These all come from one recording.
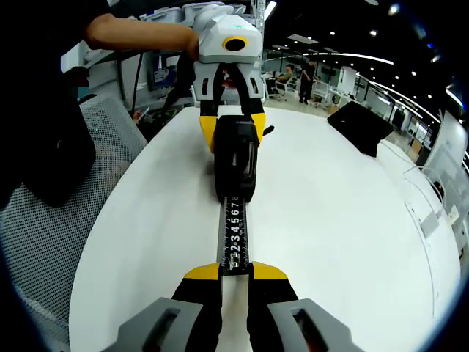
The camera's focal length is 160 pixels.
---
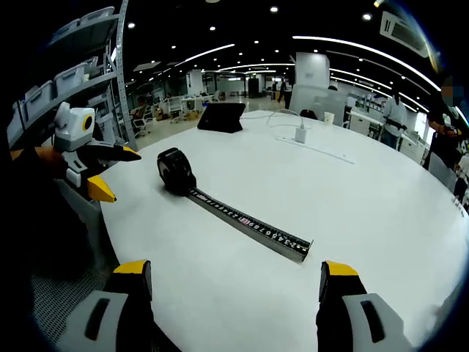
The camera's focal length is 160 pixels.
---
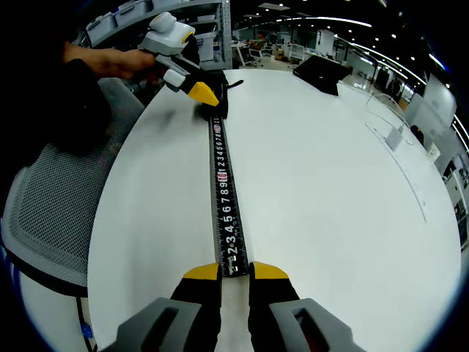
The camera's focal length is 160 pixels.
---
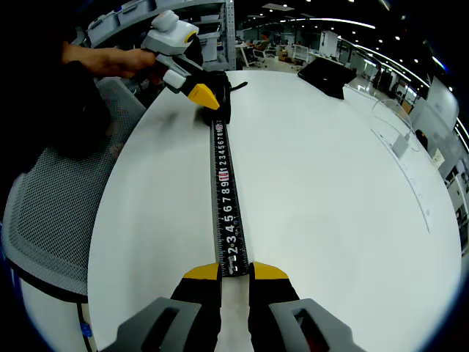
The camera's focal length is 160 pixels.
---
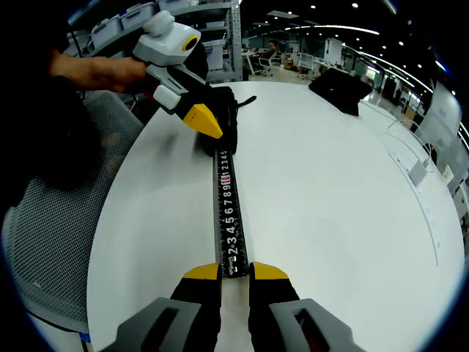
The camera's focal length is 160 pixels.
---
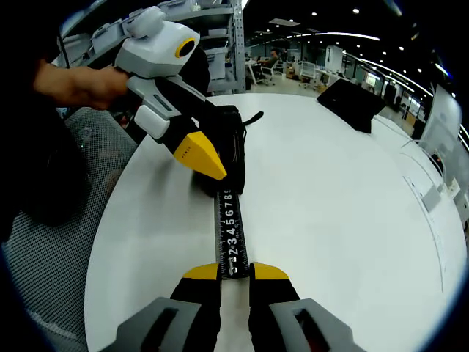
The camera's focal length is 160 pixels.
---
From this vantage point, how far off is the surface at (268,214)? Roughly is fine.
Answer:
Roughly 16 cm
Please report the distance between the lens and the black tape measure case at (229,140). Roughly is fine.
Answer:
Roughly 15 cm
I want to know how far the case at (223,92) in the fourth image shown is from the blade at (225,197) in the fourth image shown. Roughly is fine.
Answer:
Roughly 17 cm
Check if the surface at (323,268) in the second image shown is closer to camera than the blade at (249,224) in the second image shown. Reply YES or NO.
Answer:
YES
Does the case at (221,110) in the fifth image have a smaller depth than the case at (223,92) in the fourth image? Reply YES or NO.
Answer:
YES
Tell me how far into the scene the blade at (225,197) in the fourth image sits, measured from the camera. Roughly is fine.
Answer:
Roughly 15 cm
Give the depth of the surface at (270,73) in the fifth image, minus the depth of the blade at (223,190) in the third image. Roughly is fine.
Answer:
300 cm
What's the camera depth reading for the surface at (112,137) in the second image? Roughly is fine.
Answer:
Roughly 86 cm
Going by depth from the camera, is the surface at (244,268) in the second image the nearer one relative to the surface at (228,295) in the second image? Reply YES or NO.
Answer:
NO
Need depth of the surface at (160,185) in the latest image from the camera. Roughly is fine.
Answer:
Roughly 20 cm
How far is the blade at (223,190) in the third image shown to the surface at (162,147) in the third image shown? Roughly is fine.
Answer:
Roughly 14 cm
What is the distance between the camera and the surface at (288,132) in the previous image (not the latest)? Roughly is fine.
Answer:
Roughly 26 cm
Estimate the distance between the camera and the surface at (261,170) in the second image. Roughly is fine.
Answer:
Roughly 36 cm
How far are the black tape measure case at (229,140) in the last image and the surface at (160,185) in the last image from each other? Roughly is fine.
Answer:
Roughly 12 cm
